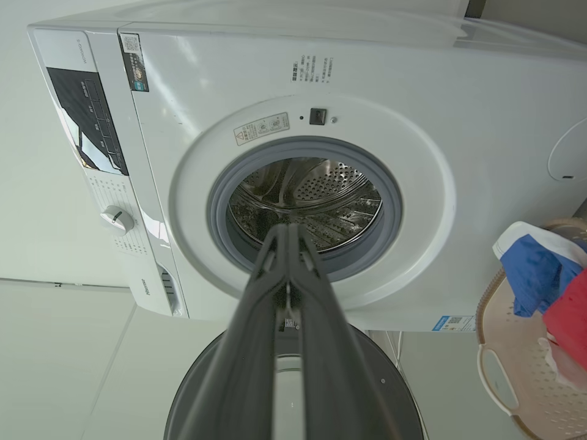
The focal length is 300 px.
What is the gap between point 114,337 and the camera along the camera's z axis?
122.6 cm

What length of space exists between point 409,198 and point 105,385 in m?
1.217

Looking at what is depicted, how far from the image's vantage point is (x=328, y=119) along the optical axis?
0.417 m

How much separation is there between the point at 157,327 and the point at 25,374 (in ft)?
1.620

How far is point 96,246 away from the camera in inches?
52.30

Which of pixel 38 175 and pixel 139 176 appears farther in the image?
pixel 38 175

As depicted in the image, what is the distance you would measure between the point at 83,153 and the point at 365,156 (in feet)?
1.396

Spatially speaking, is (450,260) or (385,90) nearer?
(385,90)

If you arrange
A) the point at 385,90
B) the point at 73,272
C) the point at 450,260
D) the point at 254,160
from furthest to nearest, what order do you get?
the point at 73,272 > the point at 450,260 > the point at 254,160 > the point at 385,90

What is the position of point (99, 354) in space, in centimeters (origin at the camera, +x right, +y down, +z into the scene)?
(-76.8, 53.3, 116.1)

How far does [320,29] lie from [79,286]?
1657mm

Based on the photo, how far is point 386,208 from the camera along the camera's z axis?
513mm

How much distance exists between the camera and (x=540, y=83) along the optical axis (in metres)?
0.369

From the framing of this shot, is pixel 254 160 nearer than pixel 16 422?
Yes

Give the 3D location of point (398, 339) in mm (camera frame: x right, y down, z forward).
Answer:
(435, 495, 1271)

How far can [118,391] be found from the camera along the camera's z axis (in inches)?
41.37

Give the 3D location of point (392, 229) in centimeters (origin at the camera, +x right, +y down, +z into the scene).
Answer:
(17.5, 1.6, 54.3)

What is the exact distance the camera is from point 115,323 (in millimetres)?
1284

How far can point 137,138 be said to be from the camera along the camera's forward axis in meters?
0.416

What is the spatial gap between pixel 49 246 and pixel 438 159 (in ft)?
5.283

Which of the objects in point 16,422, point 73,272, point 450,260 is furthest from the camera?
point 73,272

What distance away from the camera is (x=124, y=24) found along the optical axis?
13.40 inches

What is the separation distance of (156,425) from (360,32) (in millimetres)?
1220
